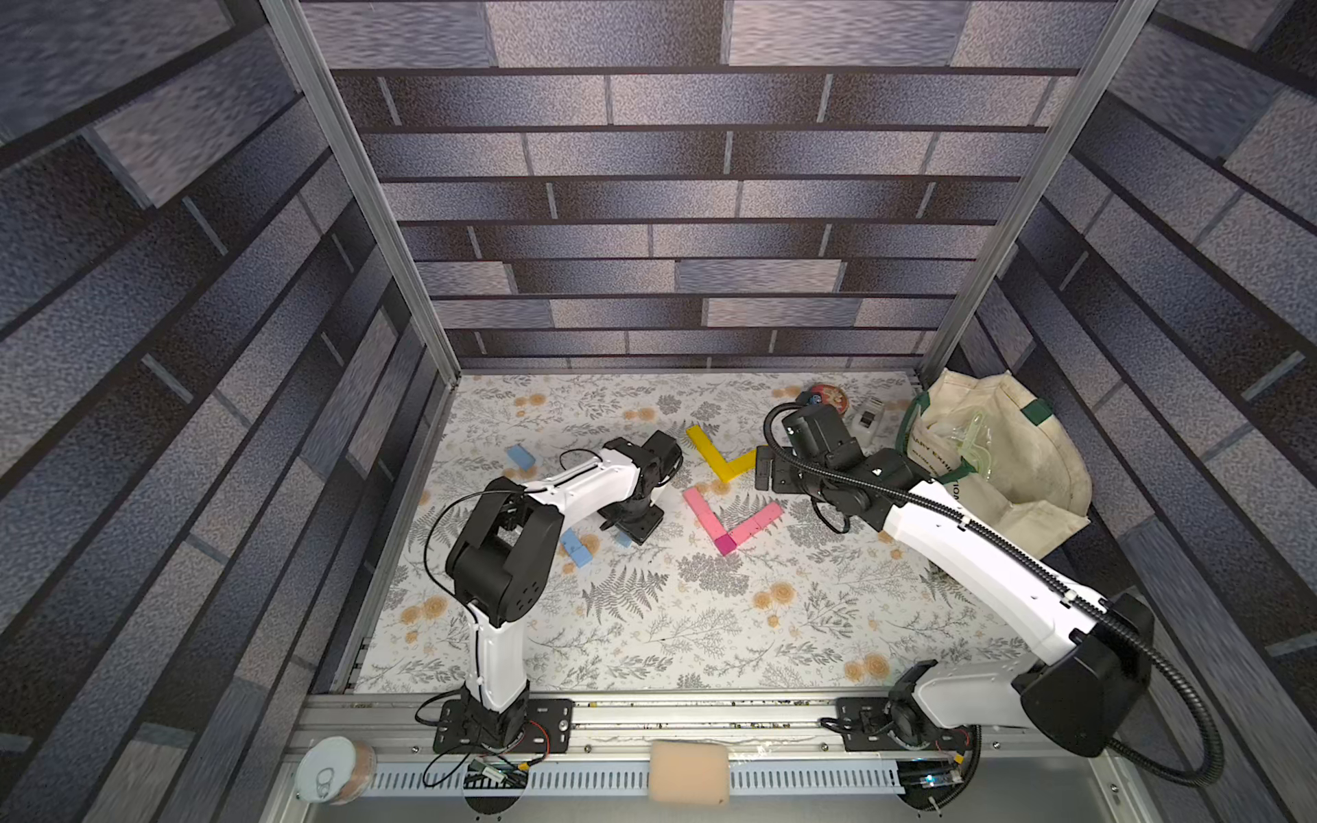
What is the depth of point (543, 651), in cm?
82.6
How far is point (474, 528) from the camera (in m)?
0.527
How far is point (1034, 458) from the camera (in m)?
0.893
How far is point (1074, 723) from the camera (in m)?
0.423
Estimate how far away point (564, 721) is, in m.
0.756
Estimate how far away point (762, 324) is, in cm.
116.5
